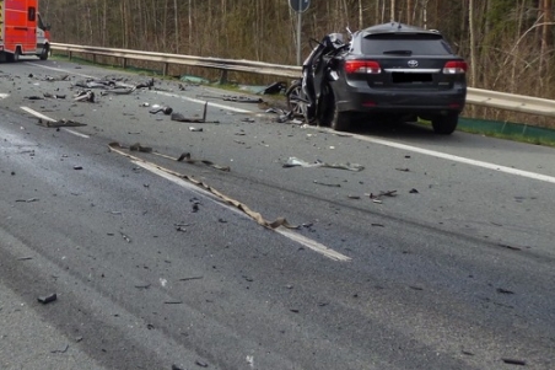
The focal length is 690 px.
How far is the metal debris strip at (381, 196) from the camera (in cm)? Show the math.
Opposite edges: (368, 197), (397, 192)
Real size ≈ 29.8 cm
Apparent size = sqrt((397 - 368)^2 + (197 - 192)^2) = 29 px
Distance = focal length * real size / apparent size = 690 * 29.8 / 29 = 709.0 cm
